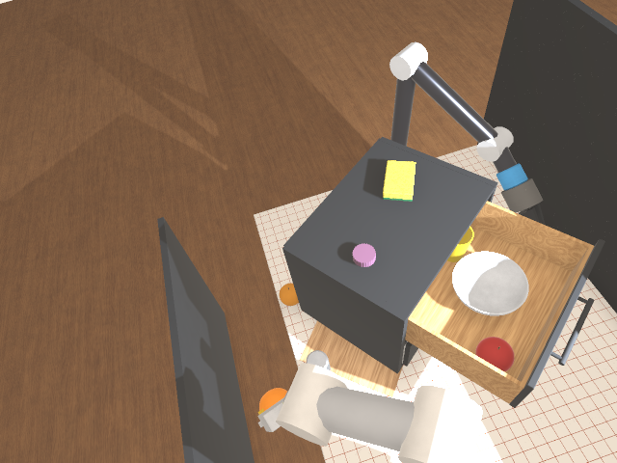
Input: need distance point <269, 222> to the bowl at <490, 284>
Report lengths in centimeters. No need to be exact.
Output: 71 cm
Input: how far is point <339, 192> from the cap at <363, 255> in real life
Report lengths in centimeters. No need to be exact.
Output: 20 cm
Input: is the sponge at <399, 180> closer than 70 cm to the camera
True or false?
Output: False
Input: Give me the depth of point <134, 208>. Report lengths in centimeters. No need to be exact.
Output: 240 cm
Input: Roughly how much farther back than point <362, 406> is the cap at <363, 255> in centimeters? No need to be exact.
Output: 30 cm
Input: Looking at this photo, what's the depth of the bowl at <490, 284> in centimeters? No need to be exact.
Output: 105 cm
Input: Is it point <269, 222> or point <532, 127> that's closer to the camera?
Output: Point <532, 127>
